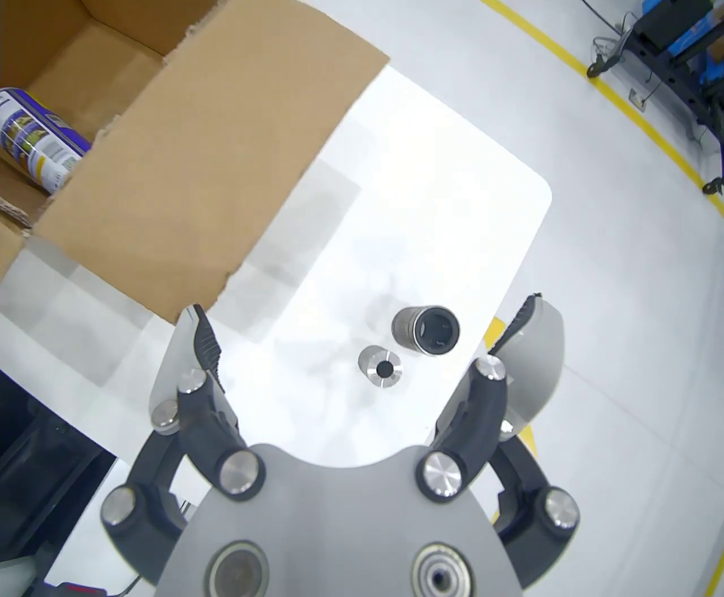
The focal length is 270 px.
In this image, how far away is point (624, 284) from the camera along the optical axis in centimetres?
112.8

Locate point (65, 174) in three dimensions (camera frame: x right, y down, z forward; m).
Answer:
(-0.264, -0.103, 0.233)

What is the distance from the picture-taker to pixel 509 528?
2.50 inches

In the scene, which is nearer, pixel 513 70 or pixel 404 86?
pixel 404 86

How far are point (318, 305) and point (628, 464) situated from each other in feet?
5.317

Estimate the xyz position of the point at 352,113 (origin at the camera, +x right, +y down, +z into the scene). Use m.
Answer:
(0.001, -0.229, 0.353)

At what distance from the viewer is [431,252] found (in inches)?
13.71

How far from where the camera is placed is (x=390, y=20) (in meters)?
1.126

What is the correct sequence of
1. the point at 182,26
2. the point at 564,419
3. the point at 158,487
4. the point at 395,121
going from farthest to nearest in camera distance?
the point at 564,419
the point at 395,121
the point at 182,26
the point at 158,487

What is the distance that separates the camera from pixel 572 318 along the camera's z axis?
1064mm

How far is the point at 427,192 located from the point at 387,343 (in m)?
0.204

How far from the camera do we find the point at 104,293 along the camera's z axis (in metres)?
0.292

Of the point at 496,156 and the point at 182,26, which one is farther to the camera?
the point at 496,156

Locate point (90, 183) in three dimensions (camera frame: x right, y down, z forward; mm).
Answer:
(-157, -61, 154)

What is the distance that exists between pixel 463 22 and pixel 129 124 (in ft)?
5.503

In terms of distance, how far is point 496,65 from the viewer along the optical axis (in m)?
1.179

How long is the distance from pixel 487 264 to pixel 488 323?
0.259 feet

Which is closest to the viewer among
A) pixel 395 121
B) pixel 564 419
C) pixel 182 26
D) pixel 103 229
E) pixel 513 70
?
pixel 103 229

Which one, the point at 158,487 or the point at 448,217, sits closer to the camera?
the point at 158,487

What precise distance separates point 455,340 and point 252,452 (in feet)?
0.806

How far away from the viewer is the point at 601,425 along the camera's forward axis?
1.022 meters

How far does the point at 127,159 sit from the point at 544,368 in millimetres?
234

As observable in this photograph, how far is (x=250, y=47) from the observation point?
0.569 feet
